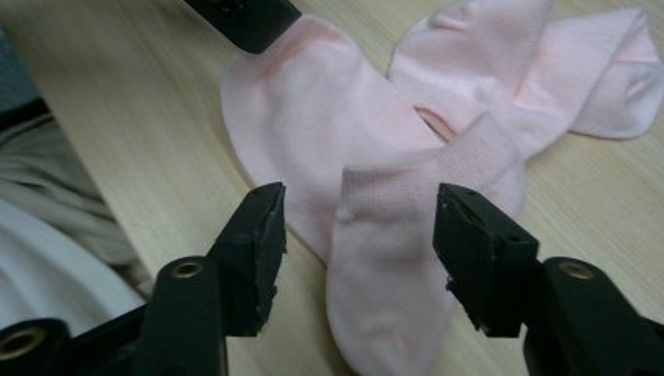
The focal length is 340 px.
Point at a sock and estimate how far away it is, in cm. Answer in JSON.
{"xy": [390, 303], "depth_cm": 9.9}
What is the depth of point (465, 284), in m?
0.073
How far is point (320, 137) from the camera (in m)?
0.140
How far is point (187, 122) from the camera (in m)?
0.150
